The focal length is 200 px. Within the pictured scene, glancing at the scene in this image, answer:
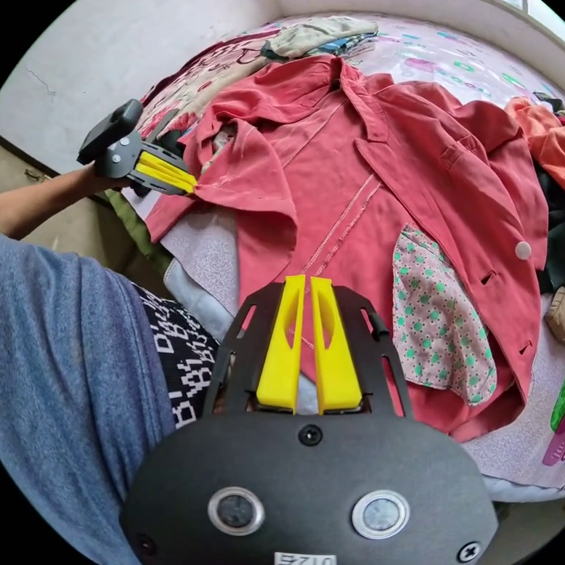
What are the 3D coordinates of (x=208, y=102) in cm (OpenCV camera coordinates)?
(-31.7, -69.1, 58.6)

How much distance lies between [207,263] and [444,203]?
460mm

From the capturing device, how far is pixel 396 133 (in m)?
0.32

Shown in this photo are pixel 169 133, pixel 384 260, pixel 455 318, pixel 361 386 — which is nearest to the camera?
pixel 361 386

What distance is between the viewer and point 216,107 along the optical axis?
0.41 m

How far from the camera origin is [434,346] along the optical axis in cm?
22.0

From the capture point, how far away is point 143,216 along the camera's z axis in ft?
1.72

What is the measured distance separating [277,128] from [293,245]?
13.44 inches

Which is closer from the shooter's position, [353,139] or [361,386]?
[361,386]

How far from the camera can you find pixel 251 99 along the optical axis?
1.376 ft

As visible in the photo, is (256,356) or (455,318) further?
(455,318)

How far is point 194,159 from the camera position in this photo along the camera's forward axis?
1.434 ft

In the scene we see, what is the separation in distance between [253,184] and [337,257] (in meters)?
0.22

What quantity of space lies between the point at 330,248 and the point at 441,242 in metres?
0.19

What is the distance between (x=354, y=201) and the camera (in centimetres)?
32.5

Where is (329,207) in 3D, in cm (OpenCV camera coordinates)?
(8.1, -13.2, 33.6)

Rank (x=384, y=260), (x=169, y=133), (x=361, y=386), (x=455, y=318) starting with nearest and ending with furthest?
(x=361, y=386), (x=455, y=318), (x=384, y=260), (x=169, y=133)

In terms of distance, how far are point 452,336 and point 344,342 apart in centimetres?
24.4

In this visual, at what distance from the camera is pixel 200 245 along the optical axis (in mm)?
408

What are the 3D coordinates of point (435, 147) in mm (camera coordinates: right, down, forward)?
(279, -254, 258)

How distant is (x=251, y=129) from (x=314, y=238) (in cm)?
29.2

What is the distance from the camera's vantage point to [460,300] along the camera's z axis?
19.9 centimetres
